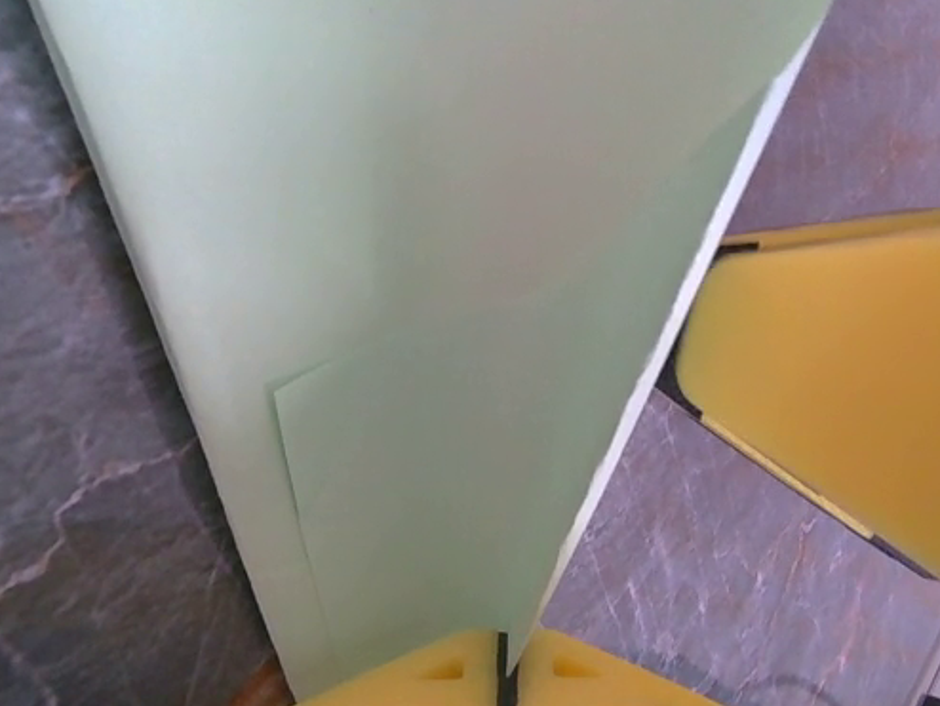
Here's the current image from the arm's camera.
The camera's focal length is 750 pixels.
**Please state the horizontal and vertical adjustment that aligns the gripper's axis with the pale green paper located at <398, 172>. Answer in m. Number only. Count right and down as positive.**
-0.012, -0.058

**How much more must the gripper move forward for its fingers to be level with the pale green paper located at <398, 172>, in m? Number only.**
0.014

